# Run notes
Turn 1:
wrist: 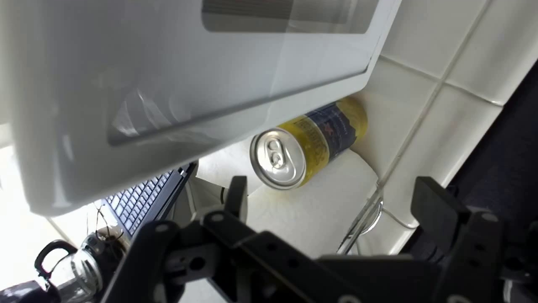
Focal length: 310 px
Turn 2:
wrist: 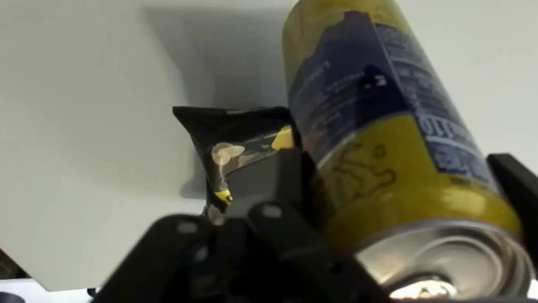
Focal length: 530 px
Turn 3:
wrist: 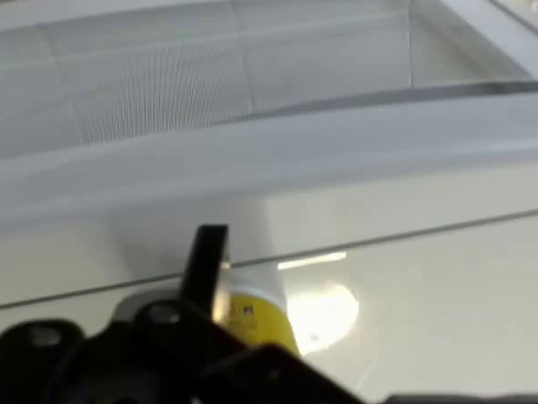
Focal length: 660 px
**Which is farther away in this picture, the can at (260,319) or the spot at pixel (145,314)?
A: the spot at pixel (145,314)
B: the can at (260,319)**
B

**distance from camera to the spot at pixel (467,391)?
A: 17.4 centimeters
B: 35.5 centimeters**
B

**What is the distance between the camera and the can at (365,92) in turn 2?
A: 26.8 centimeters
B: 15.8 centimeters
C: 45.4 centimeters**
B

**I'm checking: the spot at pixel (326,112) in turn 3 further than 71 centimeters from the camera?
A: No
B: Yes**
A

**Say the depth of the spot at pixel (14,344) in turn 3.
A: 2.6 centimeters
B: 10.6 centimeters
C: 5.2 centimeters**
B

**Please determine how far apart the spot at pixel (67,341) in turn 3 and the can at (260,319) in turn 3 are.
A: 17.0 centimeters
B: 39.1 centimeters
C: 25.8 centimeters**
A

